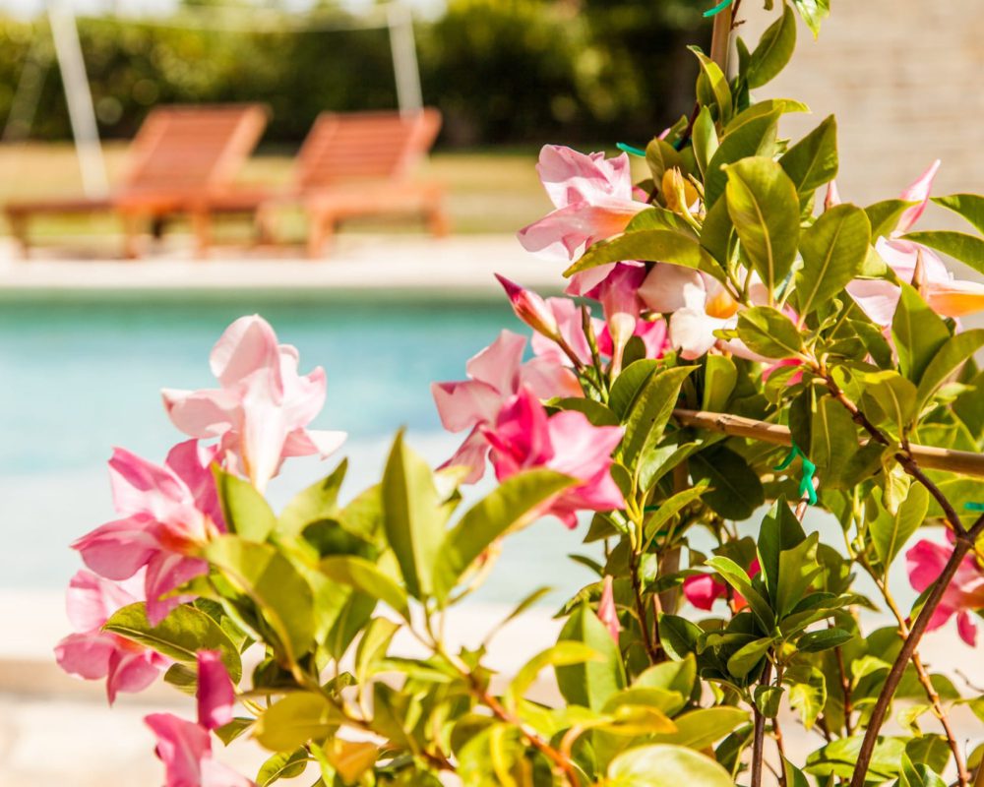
How far does the camera sit from the pink flower at (156, 522)?
Answer: approx. 74.4 centimetres
How far does the camera sit from the flower bud at (530, 309)?
Answer: approx. 87.3 centimetres
How far does the camera sit from the green plant clip at (806, 472)?
Answer: approx. 88.4 centimetres
